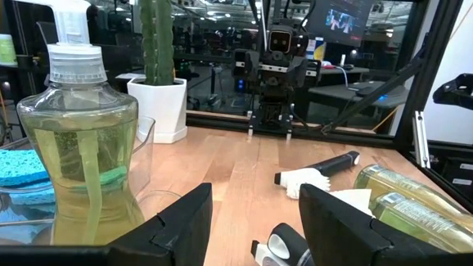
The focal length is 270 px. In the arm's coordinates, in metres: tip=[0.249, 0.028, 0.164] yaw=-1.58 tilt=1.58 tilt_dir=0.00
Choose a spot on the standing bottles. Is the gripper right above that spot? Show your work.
Standing bottles: at (80, 147)
Spot straight below the gripper: below the picture
Error right in the picture ≈ -0.093 m
Error up in the picture ≈ 0.038 m
Picture right, in the arm's axes = (cos(yaw), sin(yaw)) = (cos(-1.58), sin(-1.58)) = (-0.009, -1.000)
Picture up, in the arm's axes = (-sin(yaw), cos(yaw)) = (1.000, -0.009)
Move = error right × picture right + error up × picture up = -0.093 × (-0.009, -1.000) + 0.038 × (1.000, -0.009) = (0.039, 0.093) m
Goal = tip + move = (0.249, 0.028) + (0.039, 0.093) = (0.288, 0.121) m
Distance to move = √(0.039² + 0.093²) = 0.101 m
Lined up (within 0.02 m)? 0.101 ≥ 0.02, so no
